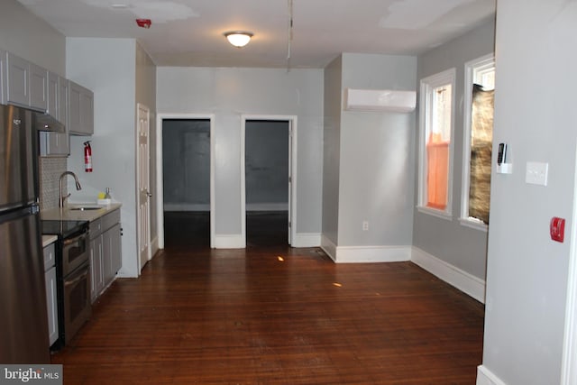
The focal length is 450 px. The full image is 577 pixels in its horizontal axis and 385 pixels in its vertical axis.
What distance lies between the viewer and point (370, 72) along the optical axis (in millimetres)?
5871

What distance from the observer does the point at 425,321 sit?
13.0 feet

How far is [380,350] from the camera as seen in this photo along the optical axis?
11.1 ft

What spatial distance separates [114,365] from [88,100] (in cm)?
304

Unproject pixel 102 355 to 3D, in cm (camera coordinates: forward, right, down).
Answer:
(324, -133, 116)

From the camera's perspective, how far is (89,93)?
499cm

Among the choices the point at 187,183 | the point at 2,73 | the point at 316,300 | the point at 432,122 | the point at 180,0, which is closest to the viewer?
the point at 2,73

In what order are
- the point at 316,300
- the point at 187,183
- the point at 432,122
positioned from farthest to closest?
1. the point at 187,183
2. the point at 432,122
3. the point at 316,300

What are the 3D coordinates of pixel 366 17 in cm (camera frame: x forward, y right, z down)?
(429, 74, -165)

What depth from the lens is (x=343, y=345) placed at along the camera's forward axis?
3.45 m

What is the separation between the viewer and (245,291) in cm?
478

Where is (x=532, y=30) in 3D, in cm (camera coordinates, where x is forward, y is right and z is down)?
(233, 125, -83)

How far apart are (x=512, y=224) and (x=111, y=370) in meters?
2.67

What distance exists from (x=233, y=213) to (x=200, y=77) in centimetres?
208

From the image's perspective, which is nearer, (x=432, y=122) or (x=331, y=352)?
(x=331, y=352)

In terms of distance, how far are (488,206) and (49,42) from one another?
464cm

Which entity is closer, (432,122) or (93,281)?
(93,281)

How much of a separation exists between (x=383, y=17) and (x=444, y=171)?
197 centimetres

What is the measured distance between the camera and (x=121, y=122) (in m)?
5.16

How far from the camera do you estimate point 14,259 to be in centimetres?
238

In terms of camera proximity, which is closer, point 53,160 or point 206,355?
point 206,355

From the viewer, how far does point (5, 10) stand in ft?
11.8

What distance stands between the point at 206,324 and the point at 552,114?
2.99m
